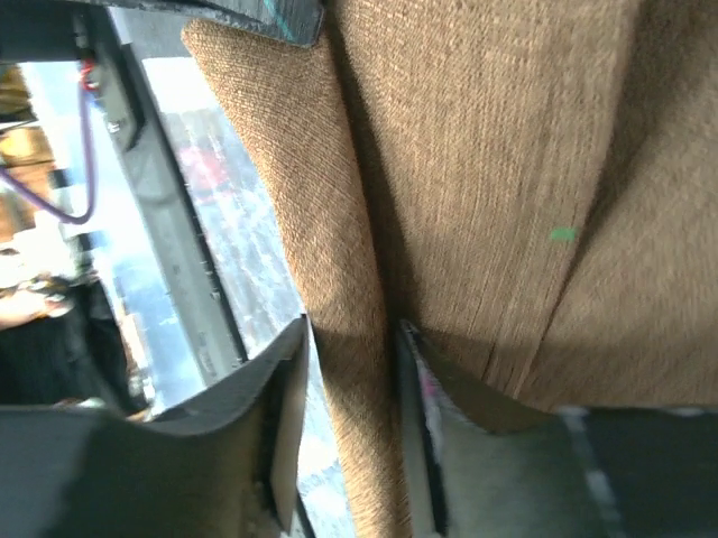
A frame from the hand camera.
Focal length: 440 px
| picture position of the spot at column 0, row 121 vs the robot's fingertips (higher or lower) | higher |
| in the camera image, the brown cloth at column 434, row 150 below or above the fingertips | above |
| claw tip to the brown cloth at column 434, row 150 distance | 66 mm |
